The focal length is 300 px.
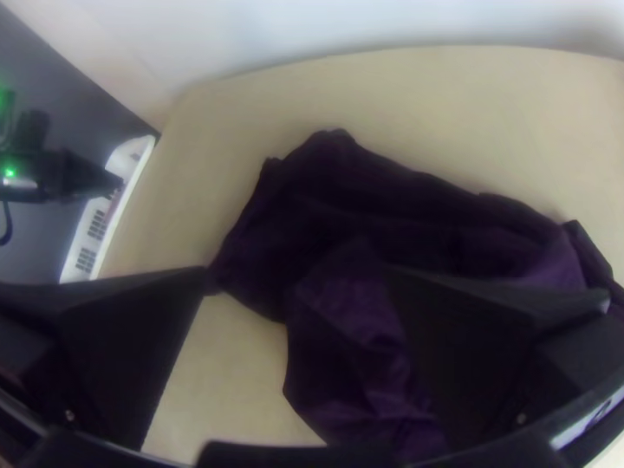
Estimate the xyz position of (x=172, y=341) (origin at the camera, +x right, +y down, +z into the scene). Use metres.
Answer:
(-0.042, 0.035, 0.081)

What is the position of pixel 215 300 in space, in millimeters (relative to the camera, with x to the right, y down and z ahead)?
(-121, 86, 358)

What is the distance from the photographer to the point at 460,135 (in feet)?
0.91

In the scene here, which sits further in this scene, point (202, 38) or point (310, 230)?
point (202, 38)

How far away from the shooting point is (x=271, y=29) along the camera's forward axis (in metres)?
0.54

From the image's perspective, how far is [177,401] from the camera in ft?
1.07

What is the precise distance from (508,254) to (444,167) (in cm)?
12.4

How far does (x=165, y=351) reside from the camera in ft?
0.25

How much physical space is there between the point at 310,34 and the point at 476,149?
0.46 metres

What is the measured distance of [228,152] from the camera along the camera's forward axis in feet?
1.51

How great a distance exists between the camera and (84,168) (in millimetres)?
230

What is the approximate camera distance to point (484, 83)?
27.9cm

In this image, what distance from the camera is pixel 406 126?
1.031ft

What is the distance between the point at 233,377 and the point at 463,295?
12.12 inches

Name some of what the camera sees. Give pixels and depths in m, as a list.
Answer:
- dark purple-black cloth [369, 199]: 0.263 m

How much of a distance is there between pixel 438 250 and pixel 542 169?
14.6cm

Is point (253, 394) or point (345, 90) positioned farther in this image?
point (345, 90)
